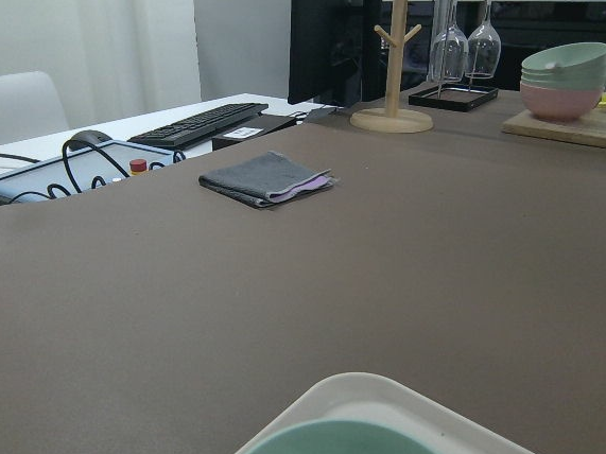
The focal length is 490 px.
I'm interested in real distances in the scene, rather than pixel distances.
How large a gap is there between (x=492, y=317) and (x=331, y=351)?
0.406 feet

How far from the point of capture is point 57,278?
0.403 m

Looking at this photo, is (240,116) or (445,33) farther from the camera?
(240,116)

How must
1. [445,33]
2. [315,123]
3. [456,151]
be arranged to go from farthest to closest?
[445,33]
[315,123]
[456,151]

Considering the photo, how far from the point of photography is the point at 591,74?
2.567 feet

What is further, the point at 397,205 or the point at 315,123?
the point at 315,123

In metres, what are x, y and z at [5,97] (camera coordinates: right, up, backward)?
(-1.183, 0.518, -1.952)

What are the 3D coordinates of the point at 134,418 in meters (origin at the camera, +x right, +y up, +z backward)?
(-0.092, -0.104, -0.269)

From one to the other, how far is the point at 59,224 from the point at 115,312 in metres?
0.186

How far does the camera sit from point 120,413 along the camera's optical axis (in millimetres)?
273

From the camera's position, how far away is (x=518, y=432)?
26.3 cm

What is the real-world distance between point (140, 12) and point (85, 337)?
2405mm

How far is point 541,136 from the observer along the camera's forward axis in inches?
31.66

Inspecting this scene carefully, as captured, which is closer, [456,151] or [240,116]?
[456,151]

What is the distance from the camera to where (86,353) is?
318 millimetres

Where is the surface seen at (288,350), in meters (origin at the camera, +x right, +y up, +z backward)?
(-0.010, -0.080, -0.322)

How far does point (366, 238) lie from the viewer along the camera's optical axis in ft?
1.552

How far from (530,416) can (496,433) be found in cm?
2.6

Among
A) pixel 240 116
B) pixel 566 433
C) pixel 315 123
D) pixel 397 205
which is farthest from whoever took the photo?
pixel 240 116

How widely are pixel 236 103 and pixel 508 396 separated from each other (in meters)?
1.314

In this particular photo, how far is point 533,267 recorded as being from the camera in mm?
421

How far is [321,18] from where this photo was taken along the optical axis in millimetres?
942
